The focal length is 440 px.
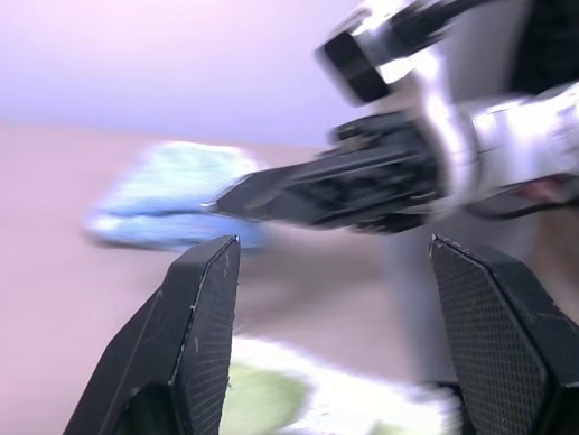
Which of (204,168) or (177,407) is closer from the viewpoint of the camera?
(177,407)

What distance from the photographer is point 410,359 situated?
0.892 ft

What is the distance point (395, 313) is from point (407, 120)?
15.5 cm

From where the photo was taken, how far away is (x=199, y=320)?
7.1 cm

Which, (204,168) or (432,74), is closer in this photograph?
(432,74)

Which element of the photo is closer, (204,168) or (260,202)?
(260,202)

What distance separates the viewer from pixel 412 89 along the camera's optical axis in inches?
8.76

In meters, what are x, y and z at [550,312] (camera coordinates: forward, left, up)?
(0.067, -0.040, -0.015)

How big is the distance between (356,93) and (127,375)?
0.213 meters

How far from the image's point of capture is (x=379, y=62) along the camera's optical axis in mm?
224

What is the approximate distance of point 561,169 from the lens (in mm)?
249

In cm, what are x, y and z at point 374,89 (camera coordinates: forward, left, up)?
(23.7, -4.6, 6.9)

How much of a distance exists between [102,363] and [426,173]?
174 mm

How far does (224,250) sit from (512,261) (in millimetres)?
54

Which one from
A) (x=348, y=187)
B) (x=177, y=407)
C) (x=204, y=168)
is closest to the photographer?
(x=177, y=407)

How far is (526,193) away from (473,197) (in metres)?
0.043

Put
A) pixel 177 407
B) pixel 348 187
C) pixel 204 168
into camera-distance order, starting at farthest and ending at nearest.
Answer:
pixel 204 168, pixel 348 187, pixel 177 407

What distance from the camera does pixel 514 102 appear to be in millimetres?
243

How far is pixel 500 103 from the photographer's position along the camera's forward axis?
9.59 inches

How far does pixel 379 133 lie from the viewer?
0.213m

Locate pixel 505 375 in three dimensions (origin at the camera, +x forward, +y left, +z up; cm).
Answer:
(6.9, -3.4, -2.5)

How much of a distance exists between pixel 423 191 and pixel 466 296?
0.434ft

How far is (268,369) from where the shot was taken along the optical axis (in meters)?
0.245
